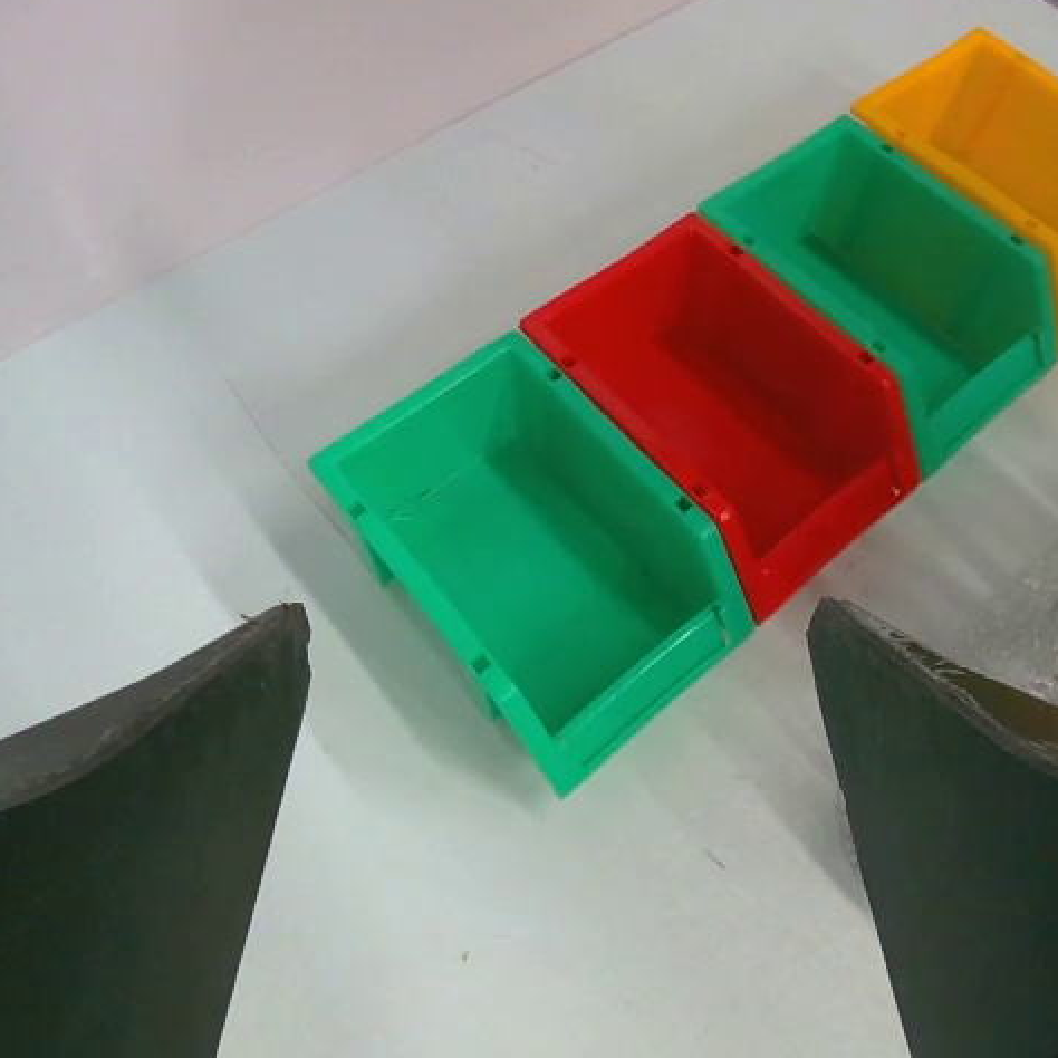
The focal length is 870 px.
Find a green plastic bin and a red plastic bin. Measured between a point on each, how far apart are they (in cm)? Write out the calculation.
Green plastic bin: pixel (568, 568), depth ≈ 45.7 cm
Red plastic bin: pixel (746, 393), depth ≈ 50.7 cm
Gap across the image ≈ 14.3 cm
Depth gap = 50.7 - 45.7 = 5.0 cm
Distance = √(gap across the image² + depth gap²) = √(14.3² + 5.0²) = 15.1 cm
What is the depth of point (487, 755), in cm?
41.5
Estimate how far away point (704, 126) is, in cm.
61.0
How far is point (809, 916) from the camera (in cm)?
38.5
